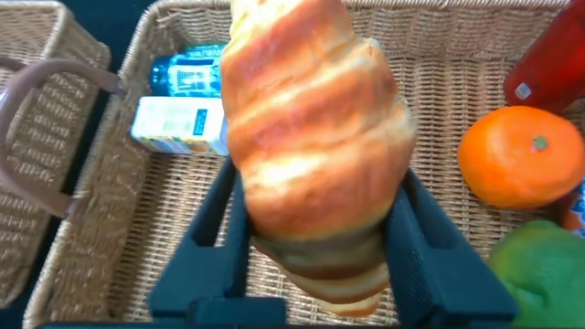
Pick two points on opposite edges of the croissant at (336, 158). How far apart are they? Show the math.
Physical size ≈ 5.6 cm
Opposite edges: (232, 158), (409, 158)
Size in pixels = 409 − 232 = 177 px
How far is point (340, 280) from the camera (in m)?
0.110
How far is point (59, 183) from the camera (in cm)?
29.6
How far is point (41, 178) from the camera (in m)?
0.281
